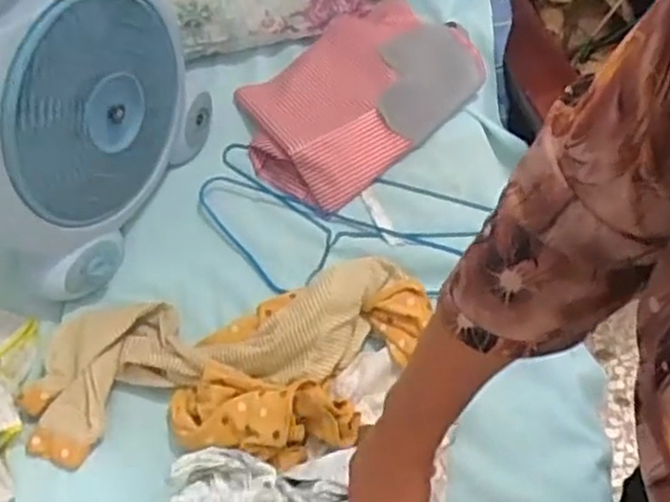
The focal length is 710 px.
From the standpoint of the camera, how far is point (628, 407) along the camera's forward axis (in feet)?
4.322

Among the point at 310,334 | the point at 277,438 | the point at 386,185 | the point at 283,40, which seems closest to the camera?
the point at 277,438

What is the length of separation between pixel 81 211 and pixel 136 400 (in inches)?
8.64

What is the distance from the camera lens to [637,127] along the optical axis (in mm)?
297

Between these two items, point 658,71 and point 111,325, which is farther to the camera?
point 111,325

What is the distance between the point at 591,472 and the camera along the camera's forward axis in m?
0.751

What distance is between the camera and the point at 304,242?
3.016 feet

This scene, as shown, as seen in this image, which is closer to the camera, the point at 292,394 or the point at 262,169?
the point at 292,394

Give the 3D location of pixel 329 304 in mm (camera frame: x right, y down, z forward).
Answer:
(-5, 58, 798)

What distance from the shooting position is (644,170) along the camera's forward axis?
11.86 inches

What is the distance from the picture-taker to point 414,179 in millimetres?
943

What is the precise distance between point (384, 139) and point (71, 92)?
40.3cm

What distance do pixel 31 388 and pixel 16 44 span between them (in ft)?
1.196

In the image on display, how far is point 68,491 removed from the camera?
77.8cm

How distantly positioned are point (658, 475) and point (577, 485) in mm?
445

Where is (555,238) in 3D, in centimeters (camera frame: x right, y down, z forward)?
(11.7, -0.7, 37.3)

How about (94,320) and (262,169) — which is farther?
(262,169)

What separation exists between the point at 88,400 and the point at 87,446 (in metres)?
0.047

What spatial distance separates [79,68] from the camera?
0.742m

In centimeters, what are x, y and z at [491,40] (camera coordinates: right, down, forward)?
(24.1, -32.5, 106.5)

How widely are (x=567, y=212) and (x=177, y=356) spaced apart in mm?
551

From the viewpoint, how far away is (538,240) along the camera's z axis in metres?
0.382

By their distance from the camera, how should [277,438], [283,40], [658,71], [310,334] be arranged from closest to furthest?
[658,71], [277,438], [310,334], [283,40]
